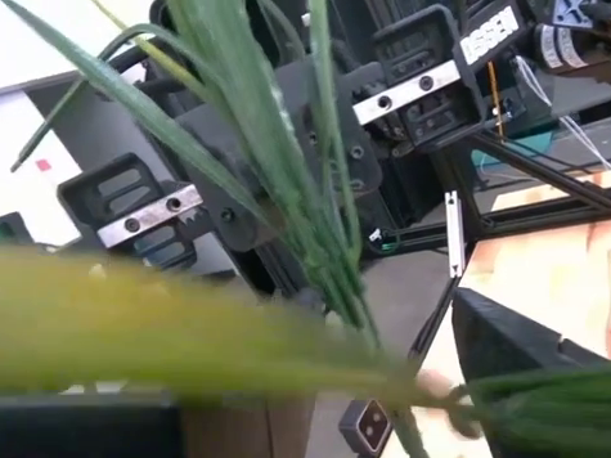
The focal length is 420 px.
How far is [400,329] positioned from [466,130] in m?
0.484

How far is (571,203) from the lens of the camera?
642mm

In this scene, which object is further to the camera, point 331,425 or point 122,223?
point 331,425

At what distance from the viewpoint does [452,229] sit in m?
0.694

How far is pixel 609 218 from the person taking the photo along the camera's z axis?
0.584 m

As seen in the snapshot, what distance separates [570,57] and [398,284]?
18.87 inches

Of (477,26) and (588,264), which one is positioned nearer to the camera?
(477,26)

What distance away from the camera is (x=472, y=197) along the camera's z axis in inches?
27.62

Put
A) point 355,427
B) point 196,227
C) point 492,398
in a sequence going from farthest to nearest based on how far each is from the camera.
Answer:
point 355,427, point 196,227, point 492,398

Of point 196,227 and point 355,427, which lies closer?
point 196,227

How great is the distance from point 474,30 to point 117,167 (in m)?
0.278

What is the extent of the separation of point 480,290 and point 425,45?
1.667 ft

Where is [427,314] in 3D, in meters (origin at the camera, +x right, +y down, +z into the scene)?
(0.189, 0.131, 0.621)

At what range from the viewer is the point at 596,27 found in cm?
33.2

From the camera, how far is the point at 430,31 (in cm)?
17.8

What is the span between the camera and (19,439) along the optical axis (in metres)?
0.038

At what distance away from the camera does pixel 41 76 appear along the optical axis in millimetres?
3075

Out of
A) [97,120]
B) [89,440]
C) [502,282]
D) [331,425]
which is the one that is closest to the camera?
[89,440]

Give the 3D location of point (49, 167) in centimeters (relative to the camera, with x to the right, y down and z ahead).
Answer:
(-171.8, -41.4, 302.3)

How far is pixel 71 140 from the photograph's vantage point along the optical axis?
125.28 inches

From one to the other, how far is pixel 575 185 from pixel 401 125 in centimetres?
54.2

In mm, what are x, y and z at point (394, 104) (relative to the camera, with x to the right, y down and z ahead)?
(40, -55, 182)
